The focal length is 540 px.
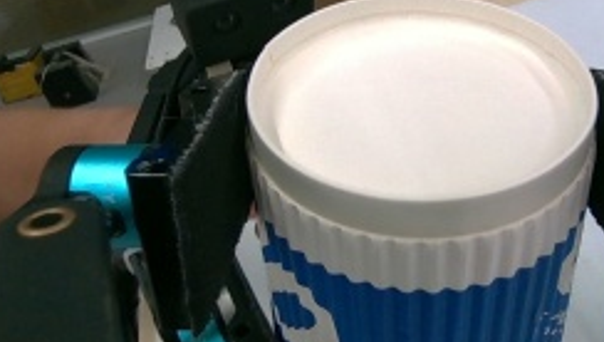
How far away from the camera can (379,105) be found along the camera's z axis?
0.303ft

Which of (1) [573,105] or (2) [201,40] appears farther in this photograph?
(2) [201,40]

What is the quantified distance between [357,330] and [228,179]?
33 mm

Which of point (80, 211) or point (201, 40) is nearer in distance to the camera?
point (80, 211)

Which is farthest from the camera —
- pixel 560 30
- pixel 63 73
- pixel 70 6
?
pixel 70 6

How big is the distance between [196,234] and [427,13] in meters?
0.067

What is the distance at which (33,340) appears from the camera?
2.15 inches

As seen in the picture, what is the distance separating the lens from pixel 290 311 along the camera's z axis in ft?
0.330

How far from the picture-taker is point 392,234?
0.251 feet

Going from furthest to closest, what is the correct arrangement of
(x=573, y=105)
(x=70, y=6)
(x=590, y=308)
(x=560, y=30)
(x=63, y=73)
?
(x=70, y=6)
(x=63, y=73)
(x=560, y=30)
(x=590, y=308)
(x=573, y=105)

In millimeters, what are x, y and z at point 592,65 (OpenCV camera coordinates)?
(265, -96, 456)

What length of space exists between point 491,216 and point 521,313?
0.93 inches

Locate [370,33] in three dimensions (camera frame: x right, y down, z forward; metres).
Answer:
(0.014, -0.028, 0.109)

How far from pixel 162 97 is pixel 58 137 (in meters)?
0.162

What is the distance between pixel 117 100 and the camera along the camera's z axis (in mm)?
2129

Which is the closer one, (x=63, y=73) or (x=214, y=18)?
(x=214, y=18)

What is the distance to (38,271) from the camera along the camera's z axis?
0.205 ft

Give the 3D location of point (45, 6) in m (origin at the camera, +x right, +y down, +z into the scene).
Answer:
(-1.061, -0.695, 2.367)

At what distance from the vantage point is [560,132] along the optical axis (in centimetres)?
8.2

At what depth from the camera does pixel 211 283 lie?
88 millimetres

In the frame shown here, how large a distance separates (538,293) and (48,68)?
2.370 meters

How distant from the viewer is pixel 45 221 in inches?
2.83

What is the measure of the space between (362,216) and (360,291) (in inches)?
0.57
